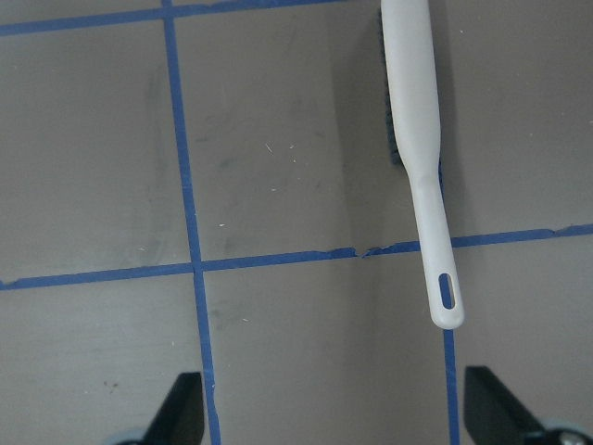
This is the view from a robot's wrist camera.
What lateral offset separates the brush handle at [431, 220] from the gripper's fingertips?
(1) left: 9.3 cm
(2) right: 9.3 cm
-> (2) right: 9.3 cm
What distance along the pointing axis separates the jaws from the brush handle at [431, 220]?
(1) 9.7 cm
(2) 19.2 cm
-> (2) 19.2 cm
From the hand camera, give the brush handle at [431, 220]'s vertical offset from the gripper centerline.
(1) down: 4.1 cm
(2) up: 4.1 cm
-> (2) up: 4.1 cm
